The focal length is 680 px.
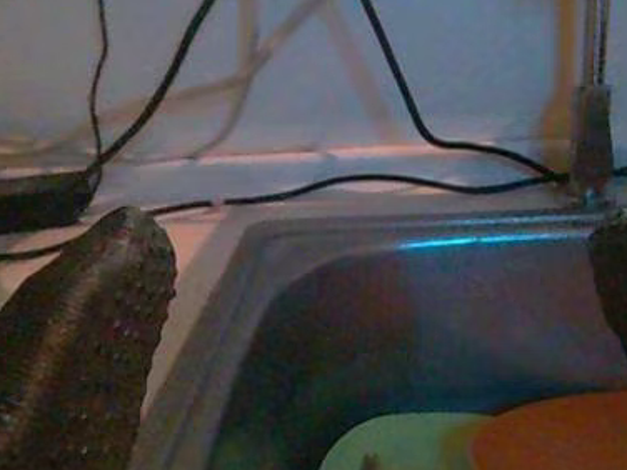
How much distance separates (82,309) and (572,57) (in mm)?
493

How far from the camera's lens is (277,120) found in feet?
1.80

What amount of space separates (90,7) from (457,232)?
12.96 inches

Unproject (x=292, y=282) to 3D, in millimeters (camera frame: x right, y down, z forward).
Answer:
(-14, 31, 446)

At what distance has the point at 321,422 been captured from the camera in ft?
1.53

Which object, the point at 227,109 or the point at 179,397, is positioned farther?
the point at 227,109

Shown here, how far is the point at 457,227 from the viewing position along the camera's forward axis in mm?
492

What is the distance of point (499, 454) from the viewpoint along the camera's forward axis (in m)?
0.42

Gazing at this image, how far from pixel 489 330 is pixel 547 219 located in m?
0.09

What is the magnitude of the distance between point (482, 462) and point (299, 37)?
0.32m

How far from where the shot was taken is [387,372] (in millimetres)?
495

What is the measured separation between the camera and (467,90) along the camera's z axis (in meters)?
0.52

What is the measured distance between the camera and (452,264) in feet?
1.58

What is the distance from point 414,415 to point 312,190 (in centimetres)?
19.6

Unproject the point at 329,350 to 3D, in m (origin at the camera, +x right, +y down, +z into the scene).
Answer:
(0.011, 0.079, 0.467)

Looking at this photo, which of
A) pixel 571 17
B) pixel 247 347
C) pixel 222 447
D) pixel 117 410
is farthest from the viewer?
pixel 571 17

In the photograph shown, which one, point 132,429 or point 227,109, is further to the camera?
point 227,109

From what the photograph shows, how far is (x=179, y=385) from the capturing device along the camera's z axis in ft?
1.13

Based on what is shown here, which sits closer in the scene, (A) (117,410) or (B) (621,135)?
(A) (117,410)

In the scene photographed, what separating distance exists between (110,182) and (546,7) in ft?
1.25

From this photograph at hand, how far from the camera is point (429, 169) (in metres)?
0.54

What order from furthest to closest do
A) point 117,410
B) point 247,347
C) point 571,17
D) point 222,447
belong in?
point 571,17 → point 247,347 → point 222,447 → point 117,410

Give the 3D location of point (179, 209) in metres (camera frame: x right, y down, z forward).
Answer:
(-0.110, -0.021, 0.555)
